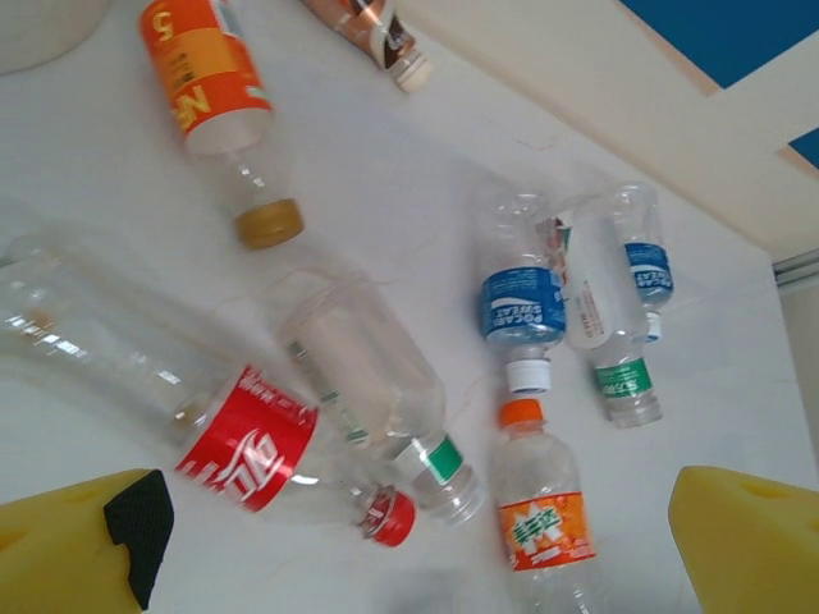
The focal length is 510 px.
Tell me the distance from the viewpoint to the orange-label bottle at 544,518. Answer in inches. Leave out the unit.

12.8

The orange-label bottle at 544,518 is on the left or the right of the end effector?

right

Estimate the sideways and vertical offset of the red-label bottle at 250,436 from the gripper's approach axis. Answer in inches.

left 3.0, down 3.3

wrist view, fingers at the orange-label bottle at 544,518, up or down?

down

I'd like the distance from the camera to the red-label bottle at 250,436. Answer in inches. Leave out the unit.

9.2

